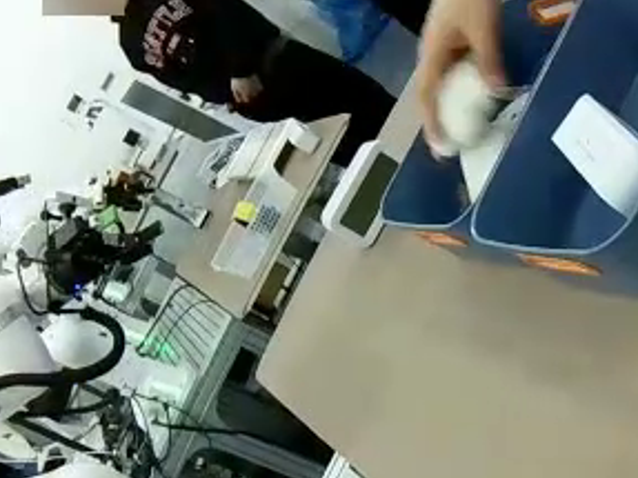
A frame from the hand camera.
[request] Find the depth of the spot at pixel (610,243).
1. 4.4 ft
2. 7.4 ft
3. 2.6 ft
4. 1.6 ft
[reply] 4
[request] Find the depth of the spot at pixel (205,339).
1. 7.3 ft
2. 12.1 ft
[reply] 1
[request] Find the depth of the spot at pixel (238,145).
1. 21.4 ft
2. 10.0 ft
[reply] 2
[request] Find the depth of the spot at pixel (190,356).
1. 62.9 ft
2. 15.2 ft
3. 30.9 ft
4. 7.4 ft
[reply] 4
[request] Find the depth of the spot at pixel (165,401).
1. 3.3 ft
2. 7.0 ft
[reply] 2
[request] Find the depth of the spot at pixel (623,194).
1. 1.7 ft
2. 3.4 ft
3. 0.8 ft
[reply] 1
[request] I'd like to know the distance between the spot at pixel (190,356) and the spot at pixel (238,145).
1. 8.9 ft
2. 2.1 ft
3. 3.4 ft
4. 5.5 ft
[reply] 3
